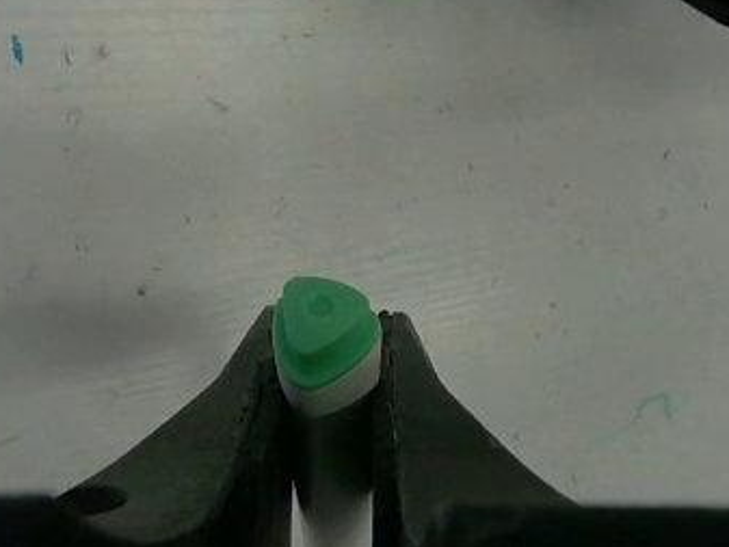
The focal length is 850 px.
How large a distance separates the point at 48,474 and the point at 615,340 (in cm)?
16.5

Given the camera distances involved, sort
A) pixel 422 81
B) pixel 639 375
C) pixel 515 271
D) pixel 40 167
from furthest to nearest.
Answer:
1. pixel 639 375
2. pixel 515 271
3. pixel 422 81
4. pixel 40 167

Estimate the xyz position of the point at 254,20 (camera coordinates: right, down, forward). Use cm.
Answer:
(-2.8, -6.4, 20.8)

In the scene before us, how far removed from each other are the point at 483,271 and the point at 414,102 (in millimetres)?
53

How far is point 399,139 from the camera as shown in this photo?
0.744 feet

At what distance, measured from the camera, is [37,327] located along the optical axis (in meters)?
0.204

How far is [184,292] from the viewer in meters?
0.215

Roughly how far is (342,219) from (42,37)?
3.39 inches

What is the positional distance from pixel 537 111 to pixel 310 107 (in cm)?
6.8

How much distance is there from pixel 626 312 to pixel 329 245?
101 mm

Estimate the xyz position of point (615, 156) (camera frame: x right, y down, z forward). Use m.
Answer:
(0.077, -0.036, 0.252)

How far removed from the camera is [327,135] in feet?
0.721

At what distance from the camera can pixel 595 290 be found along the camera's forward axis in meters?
0.258

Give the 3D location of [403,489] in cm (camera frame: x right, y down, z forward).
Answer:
(0.4, 1.9, 7.8)

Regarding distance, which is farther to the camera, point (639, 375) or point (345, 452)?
point (639, 375)

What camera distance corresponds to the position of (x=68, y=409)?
210mm

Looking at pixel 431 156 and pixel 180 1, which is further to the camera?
pixel 431 156

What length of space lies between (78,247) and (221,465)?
5.23 inches

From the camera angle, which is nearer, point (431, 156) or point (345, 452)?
point (345, 452)

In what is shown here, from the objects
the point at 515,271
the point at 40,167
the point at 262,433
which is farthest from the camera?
the point at 515,271

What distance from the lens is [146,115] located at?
0.667 feet

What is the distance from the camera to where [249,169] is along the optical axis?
0.214 meters

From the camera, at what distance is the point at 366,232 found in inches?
9.00
